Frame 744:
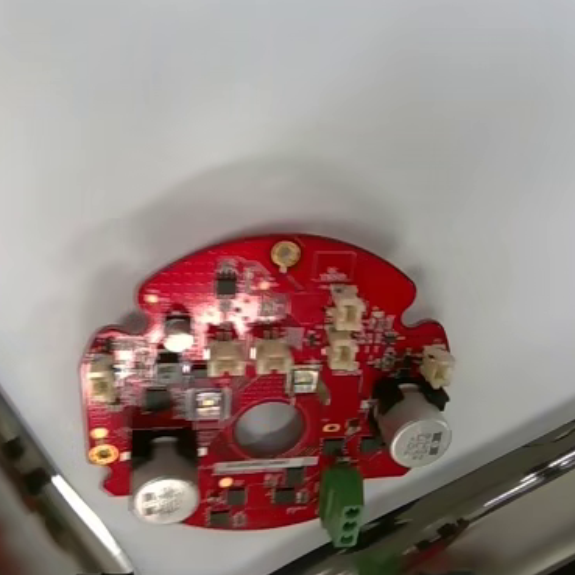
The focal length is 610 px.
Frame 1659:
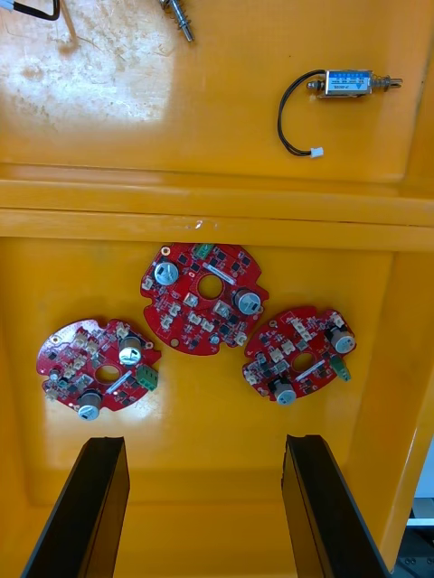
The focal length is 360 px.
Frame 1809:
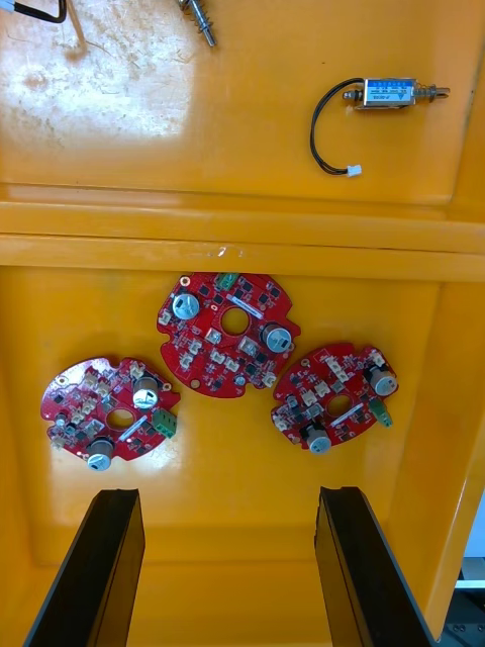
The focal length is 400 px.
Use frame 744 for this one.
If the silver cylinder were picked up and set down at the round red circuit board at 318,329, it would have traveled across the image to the right.
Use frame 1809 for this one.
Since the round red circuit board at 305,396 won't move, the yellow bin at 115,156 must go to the right in the image to meet it.
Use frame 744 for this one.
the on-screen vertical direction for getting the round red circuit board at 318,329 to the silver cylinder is down
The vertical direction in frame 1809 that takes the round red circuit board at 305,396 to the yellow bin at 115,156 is up.
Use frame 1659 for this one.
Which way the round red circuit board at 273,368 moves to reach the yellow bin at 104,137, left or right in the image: left.
